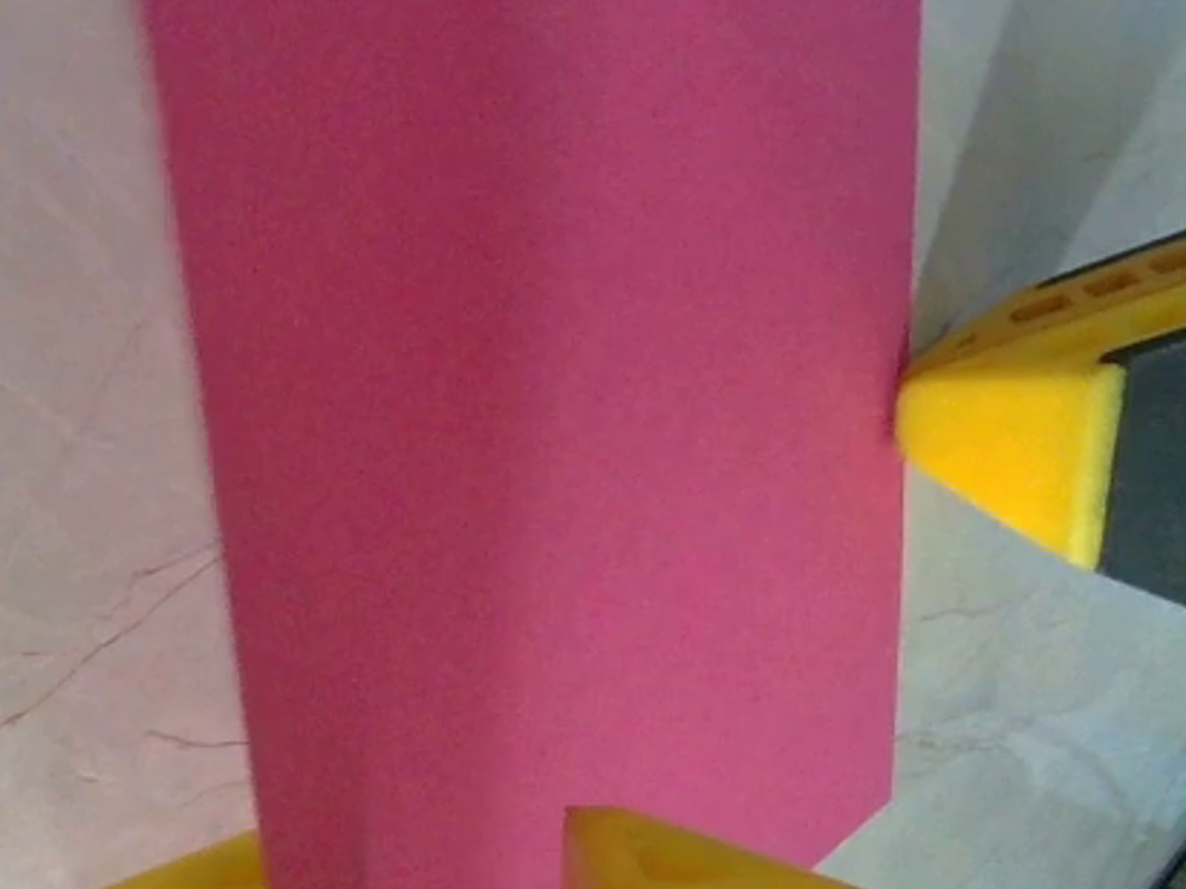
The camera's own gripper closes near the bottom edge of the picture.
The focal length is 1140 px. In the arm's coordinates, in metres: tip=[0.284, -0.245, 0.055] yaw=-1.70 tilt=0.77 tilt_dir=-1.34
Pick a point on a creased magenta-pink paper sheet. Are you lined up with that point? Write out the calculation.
Creased magenta-pink paper sheet: pixel (535, 30)
Going straight down, the gripper lands at: (219, 720)
Error right in the picture: about 0.041 m
Error up in the picture: about 0.072 m
Picture right, in the arm's axes = (cos(yaw), sin(yaw)) = (cos(-1.70), sin(-1.70)) = (-0.129, -0.992)
Picture up, in the arm's axes = (-sin(yaw), cos(yaw)) = (0.992, -0.129)
Move = error right * picture right + error up * picture up = 0.041 * (-0.129, -0.992) + 0.072 * (0.992, -0.129) = (0.066, -0.050) m
Goal = tip + move = (0.284, -0.245) + (0.066, -0.050) = (0.350, -0.295) m
Distance to move = sqrt(0.066^2 + (-0.050)^2) = 0.083 m
Lined up (within 0.02 m)? 0.083 >= 0.02, so no
